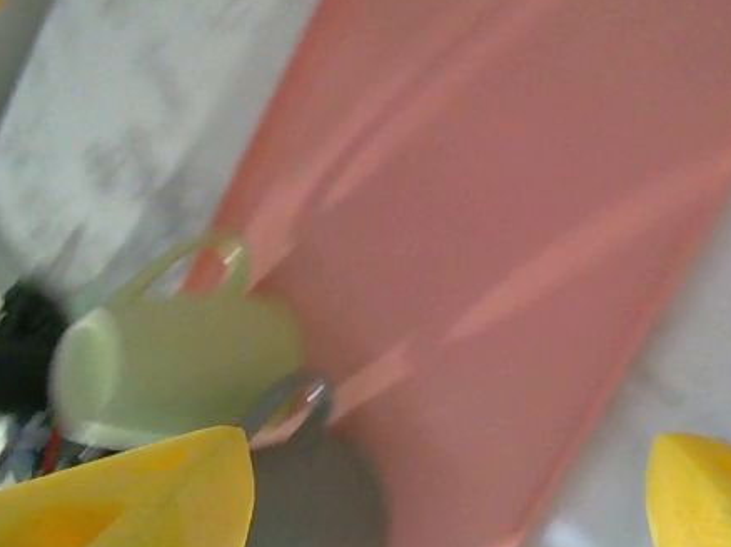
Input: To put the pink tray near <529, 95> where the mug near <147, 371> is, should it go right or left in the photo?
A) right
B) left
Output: B)
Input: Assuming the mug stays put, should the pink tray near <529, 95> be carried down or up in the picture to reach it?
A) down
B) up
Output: A)
